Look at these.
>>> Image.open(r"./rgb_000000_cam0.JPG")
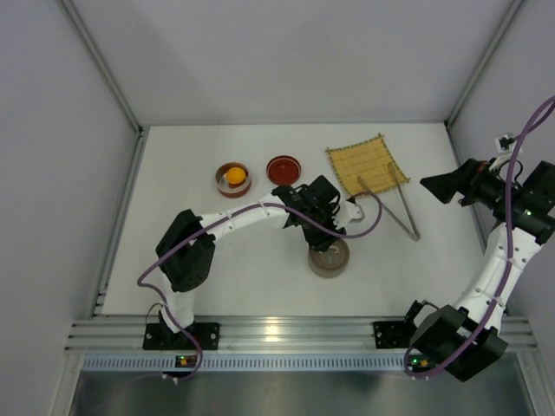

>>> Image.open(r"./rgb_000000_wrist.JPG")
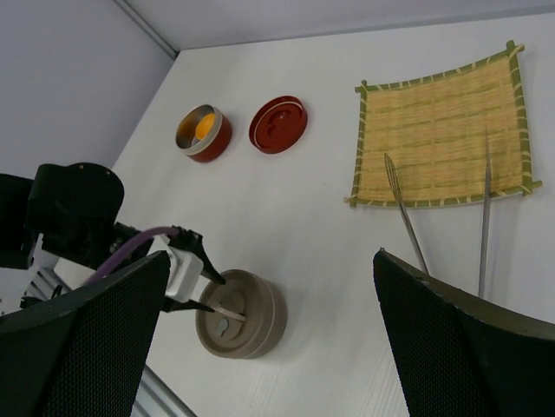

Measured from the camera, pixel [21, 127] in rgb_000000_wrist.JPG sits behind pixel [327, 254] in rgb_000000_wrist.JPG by 32.1 centimeters.
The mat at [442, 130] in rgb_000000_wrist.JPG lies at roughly 45.9 centimeters from the camera.
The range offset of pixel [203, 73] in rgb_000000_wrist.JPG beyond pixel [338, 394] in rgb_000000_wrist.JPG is 46.7 centimeters.
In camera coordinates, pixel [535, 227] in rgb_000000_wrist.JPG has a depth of 36.3 centimeters.
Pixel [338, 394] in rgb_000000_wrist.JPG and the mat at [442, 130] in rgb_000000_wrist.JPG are 36.6 centimeters apart.
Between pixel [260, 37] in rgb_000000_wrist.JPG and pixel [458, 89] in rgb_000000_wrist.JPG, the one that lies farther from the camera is pixel [260, 37] in rgb_000000_wrist.JPG.
